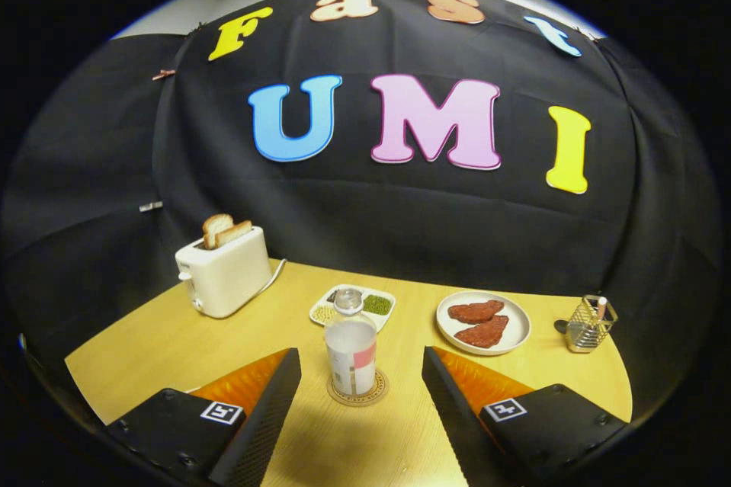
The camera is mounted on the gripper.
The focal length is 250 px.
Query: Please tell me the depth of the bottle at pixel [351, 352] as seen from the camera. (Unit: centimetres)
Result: The depth is 24.0 cm.
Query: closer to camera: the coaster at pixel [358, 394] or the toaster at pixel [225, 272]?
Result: The coaster is nearer the lens.
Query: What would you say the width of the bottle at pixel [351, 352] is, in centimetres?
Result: 5.2 cm, roughly.
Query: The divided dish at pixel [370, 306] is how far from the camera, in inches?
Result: Maybe 19.6 in.
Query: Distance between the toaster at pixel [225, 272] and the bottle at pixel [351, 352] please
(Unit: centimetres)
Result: 37.4 cm
